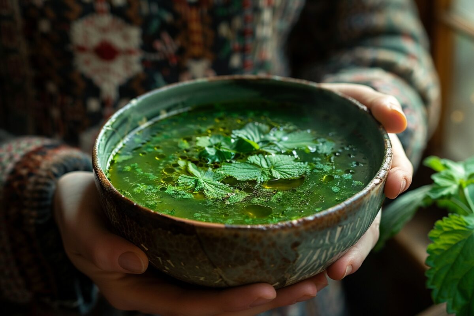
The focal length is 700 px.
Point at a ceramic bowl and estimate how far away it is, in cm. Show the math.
Location: (242, 241)
Endpoints: (97, 187), (382, 201)
Size in the image = √((382 - 97)² + (201 - 187)²) = 285 px
True size ≈ 15.5 cm
Depth = focal length · true size / size in the image = 700 · 15.5 / 285 = 38.1 cm
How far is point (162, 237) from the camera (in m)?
0.37
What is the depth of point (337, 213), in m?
0.36
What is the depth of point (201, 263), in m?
0.37
